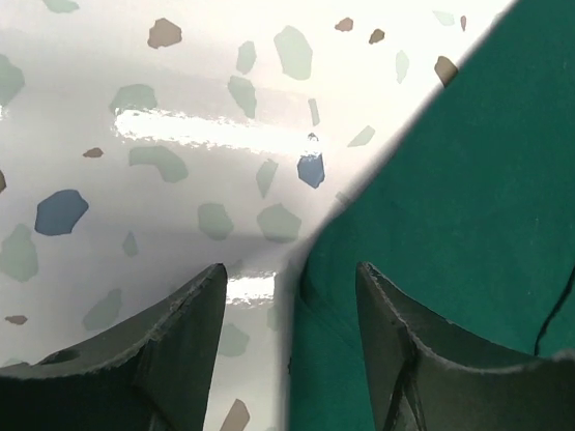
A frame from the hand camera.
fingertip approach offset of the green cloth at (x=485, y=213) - 60 mm
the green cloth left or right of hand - right
